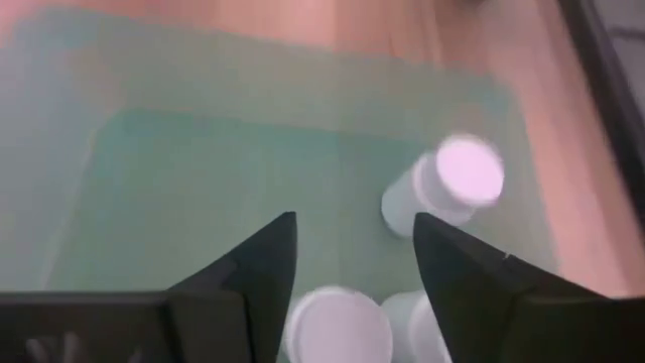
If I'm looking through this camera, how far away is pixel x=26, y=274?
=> Roughly 16.2 cm.
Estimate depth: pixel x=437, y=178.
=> Around 15.7 cm.
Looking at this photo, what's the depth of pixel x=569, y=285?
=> About 6.4 cm from the camera.
